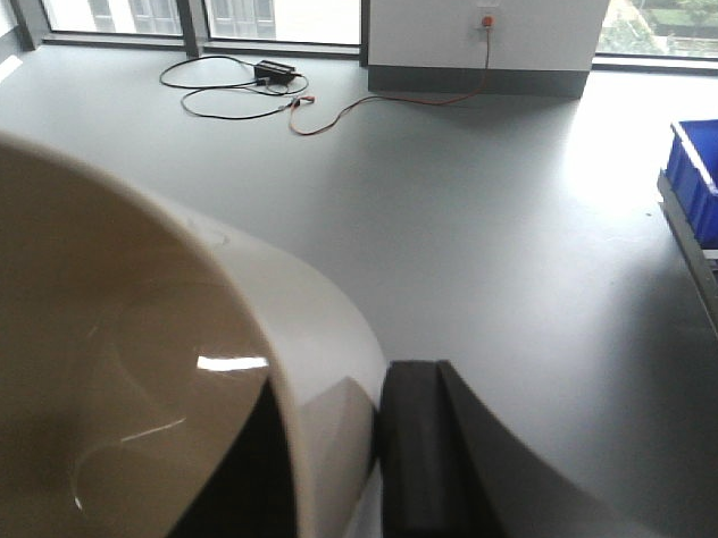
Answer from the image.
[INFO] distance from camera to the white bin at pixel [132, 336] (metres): 0.18
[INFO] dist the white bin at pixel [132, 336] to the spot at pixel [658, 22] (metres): 2.77
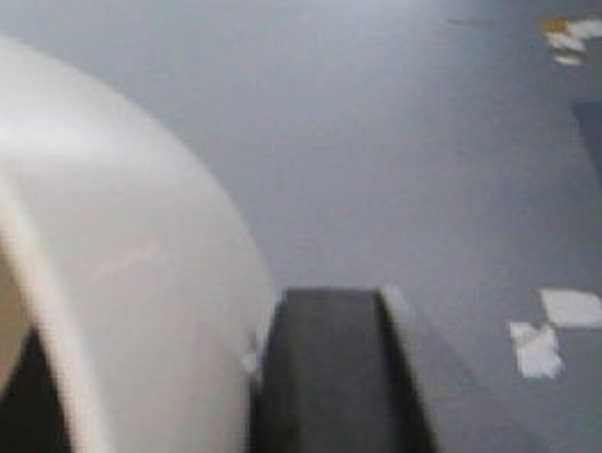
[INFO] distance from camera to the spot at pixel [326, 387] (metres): 0.11
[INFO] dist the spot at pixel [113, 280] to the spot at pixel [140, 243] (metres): 0.01
